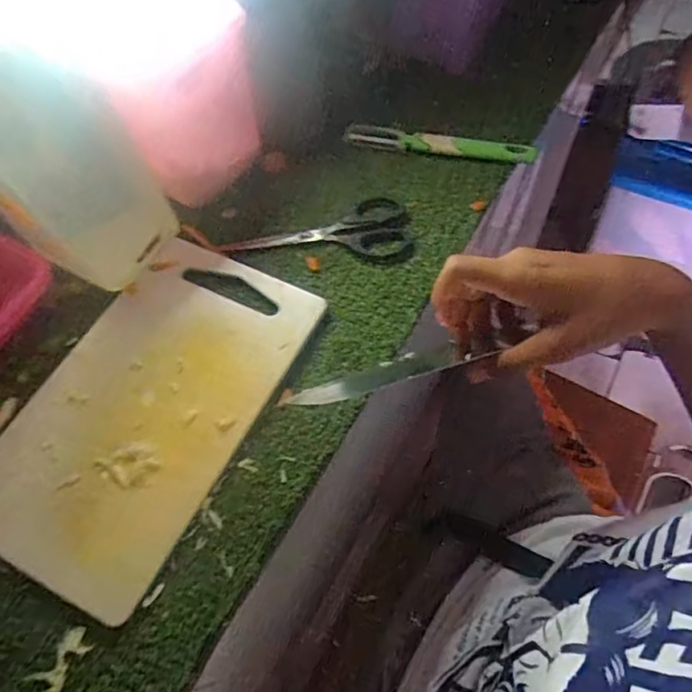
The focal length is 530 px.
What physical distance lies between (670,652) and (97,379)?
0.374 metres

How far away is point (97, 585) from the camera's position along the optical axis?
0.331 m

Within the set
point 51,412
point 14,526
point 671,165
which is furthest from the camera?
point 671,165

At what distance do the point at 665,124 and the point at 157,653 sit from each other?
1553 mm

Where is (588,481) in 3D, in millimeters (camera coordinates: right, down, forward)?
(256, 142, 534)

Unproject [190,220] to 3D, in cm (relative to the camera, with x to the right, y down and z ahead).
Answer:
(-12.8, -10.5, 46.3)

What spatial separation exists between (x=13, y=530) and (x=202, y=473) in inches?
4.54

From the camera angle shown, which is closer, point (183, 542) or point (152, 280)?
point (183, 542)

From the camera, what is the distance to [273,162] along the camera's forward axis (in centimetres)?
48.5

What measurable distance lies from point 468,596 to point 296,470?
230mm

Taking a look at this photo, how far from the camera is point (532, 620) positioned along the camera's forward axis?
334 mm

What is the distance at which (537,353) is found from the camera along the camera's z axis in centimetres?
31.7

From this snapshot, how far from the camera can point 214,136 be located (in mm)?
426

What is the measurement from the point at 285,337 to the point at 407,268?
0.114m

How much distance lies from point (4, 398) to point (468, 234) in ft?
1.223

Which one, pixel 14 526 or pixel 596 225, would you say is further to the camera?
pixel 596 225

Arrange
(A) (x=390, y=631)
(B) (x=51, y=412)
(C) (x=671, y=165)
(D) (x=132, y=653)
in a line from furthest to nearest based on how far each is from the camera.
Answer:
(C) (x=671, y=165)
(A) (x=390, y=631)
(B) (x=51, y=412)
(D) (x=132, y=653)

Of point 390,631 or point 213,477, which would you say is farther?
point 390,631

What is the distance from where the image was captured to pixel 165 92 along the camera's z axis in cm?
39.7

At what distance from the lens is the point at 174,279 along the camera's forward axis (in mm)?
434

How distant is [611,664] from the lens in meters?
0.219

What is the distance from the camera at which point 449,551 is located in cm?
52.9

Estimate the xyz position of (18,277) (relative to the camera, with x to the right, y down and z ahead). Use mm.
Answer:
(-243, -51, 428)
